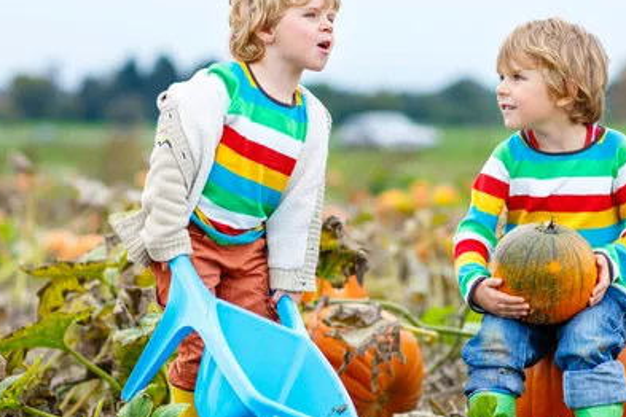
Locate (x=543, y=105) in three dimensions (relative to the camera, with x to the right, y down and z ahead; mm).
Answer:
(546, -243, 2828)

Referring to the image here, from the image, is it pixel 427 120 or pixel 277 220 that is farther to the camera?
pixel 427 120

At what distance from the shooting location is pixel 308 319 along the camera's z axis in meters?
3.72

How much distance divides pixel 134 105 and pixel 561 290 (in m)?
12.6

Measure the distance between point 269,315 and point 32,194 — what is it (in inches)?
145

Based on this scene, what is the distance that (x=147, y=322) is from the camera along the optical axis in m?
3.21

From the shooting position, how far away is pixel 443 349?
4.67 m

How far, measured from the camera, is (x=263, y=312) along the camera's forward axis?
312 cm

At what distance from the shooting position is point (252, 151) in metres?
2.97

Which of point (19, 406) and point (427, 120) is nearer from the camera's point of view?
point (19, 406)

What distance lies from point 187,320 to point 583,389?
925mm

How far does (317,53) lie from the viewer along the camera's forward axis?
295cm

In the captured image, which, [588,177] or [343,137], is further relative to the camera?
[343,137]

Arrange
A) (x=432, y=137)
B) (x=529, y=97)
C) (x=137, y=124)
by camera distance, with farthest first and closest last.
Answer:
(x=432, y=137) → (x=137, y=124) → (x=529, y=97)

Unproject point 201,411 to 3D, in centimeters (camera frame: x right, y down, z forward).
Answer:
(-26, 48, 282)

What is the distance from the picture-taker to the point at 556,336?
298cm

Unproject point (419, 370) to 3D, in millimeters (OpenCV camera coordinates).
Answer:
(334, 506, 3756)

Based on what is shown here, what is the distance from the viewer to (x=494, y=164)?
9.74ft

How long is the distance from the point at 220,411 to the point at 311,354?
0.24 m

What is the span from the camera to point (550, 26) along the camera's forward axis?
286 cm

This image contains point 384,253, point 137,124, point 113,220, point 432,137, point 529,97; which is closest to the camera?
point 529,97

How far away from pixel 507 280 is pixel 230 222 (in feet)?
2.31

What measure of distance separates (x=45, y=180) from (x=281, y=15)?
5704 mm
